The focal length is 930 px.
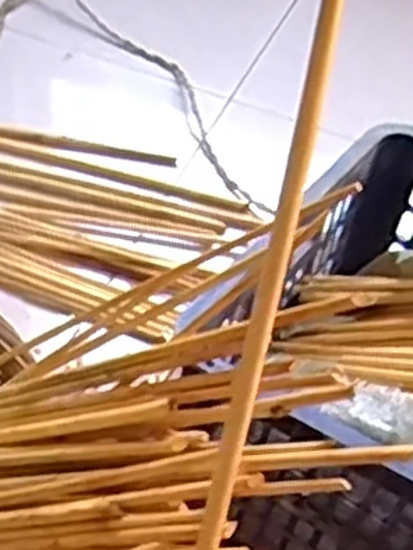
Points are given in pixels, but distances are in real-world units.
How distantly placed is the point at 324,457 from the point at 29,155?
0.768 meters

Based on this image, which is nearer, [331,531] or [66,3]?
[331,531]

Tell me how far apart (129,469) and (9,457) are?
0.309 feet

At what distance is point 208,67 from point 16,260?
0.898 m

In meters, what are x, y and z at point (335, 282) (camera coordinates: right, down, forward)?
(0.108, 0.007, 0.792)

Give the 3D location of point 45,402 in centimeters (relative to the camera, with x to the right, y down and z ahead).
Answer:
(-10.0, 7.9, 56.7)

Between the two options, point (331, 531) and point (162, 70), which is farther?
point (162, 70)

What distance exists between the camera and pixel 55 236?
107.3 cm

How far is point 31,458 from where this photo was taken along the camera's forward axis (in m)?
0.541

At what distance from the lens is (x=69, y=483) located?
518 millimetres

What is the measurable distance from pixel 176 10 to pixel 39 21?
1.384 ft

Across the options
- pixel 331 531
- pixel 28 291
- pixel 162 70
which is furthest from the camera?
pixel 162 70

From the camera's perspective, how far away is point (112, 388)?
53.7 centimetres

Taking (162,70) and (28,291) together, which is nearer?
(28,291)

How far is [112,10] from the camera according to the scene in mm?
1820

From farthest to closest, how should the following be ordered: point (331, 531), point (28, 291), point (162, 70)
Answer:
point (162, 70) → point (28, 291) → point (331, 531)

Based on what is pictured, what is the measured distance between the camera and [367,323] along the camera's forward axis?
755mm

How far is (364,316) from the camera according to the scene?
2.502ft

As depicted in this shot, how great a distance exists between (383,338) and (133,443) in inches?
11.56

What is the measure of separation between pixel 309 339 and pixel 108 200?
0.436 m

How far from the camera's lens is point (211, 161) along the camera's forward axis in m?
1.224

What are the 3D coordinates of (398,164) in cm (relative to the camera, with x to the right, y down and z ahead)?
(16.5, -9.5, 82.5)

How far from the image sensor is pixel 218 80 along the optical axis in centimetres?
183.8
